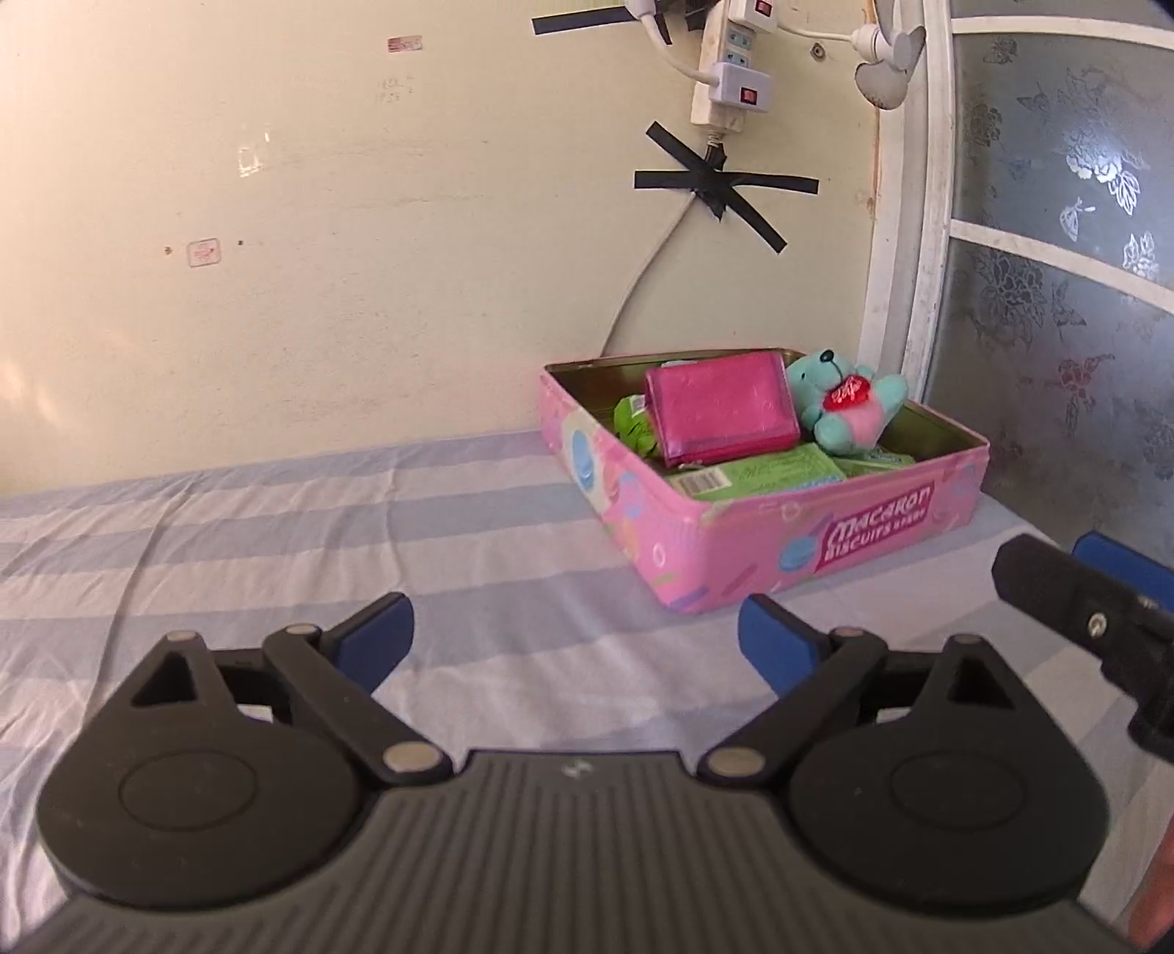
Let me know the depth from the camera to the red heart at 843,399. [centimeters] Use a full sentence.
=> In camera coordinates, the red heart at 843,399 has a depth of 37.4 cm.
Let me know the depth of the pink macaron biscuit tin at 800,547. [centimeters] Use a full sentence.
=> In camera coordinates, the pink macaron biscuit tin at 800,547 has a depth of 30.3 cm.
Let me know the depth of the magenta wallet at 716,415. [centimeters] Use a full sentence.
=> In camera coordinates, the magenta wallet at 716,415 has a depth of 35.7 cm.
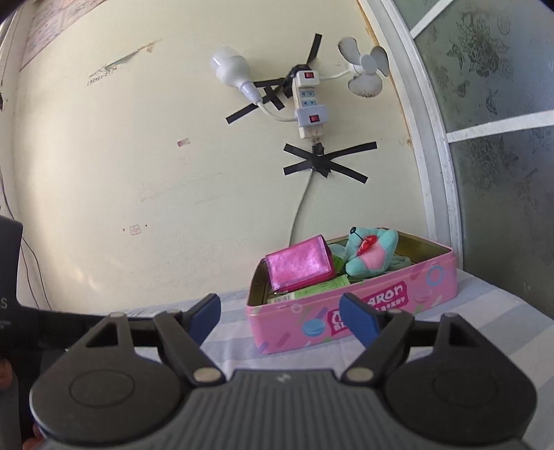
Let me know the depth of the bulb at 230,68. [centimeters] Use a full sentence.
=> In camera coordinates, the bulb at 230,68 has a depth of 45.9 cm.
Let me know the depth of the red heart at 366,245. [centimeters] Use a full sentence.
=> In camera coordinates, the red heart at 366,245 has a depth of 37.3 cm.
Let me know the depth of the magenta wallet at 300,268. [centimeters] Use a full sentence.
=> In camera coordinates, the magenta wallet at 300,268 has a depth of 38.7 cm.
